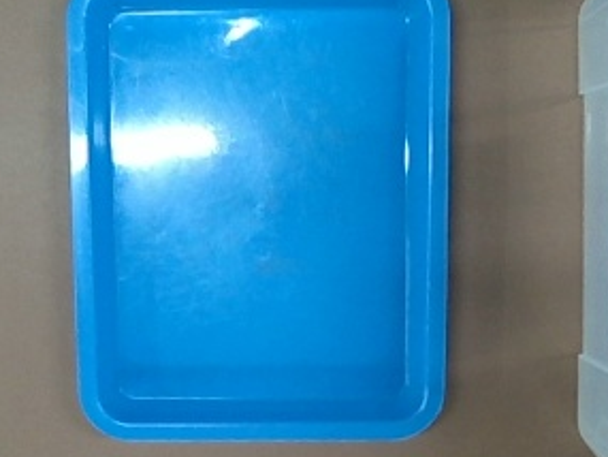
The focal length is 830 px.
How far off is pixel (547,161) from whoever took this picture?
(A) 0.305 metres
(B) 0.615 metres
(B) 0.615 metres

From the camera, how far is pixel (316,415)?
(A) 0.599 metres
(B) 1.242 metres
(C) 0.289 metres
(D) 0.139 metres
(A) 0.599 metres

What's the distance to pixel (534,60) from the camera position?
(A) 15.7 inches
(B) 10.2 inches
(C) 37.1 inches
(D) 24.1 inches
(D) 24.1 inches

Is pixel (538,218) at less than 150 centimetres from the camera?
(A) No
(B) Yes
(B) Yes

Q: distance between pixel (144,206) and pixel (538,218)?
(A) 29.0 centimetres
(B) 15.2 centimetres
(A) 29.0 centimetres

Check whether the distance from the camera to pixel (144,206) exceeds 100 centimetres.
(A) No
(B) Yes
(A) No

